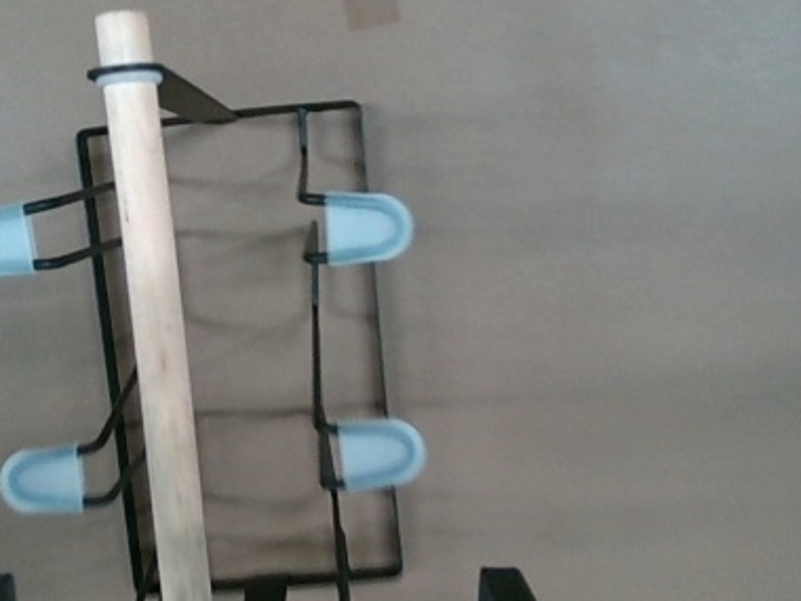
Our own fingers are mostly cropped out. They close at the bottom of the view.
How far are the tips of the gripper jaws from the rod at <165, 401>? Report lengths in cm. 5.9
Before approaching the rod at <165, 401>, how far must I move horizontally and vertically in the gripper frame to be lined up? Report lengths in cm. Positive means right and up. (-2.4, 2.8)
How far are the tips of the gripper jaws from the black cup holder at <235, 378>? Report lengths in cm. 23.3
